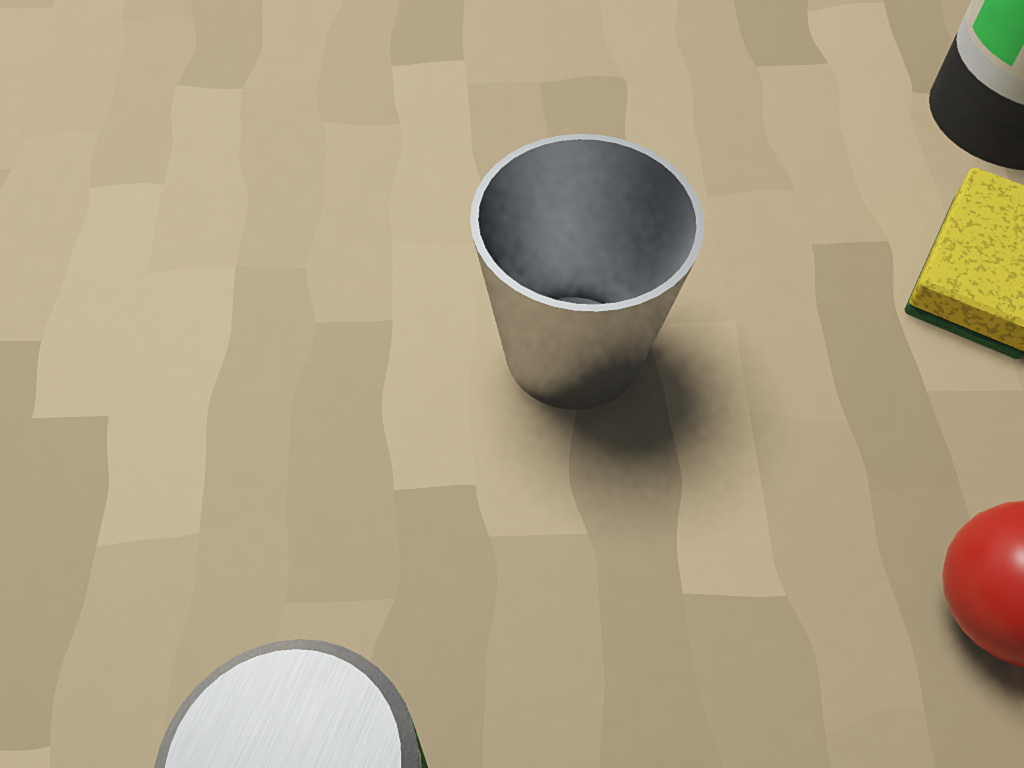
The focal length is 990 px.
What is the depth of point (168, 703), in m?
0.370
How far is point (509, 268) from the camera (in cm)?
43.0
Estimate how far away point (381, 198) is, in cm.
50.5
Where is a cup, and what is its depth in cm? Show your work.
Location: (583, 252)
Edge pixels: (510, 372), (628, 141)
Span in pixels = sqrt((628 - 510)^2 + (372 - 141)^2) = 259 px
Physical span: about 11.0 cm
Distance from the camera = focal length * physical span / span in pixels = 990 * 11.0 / 259 = 42.0 cm
